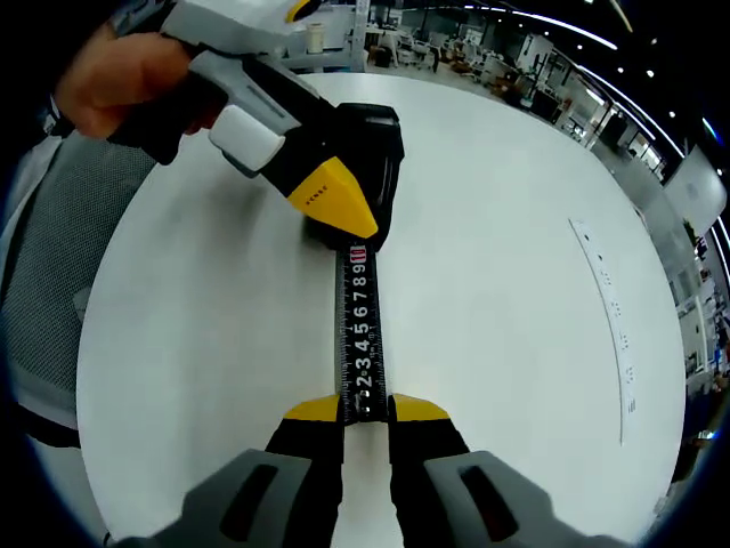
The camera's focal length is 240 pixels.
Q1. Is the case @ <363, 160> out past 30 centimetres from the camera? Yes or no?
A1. no

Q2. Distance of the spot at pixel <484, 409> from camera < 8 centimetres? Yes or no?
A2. no

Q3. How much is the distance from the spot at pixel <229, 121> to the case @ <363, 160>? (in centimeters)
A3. 7.4

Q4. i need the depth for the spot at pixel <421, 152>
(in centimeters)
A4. 24.5

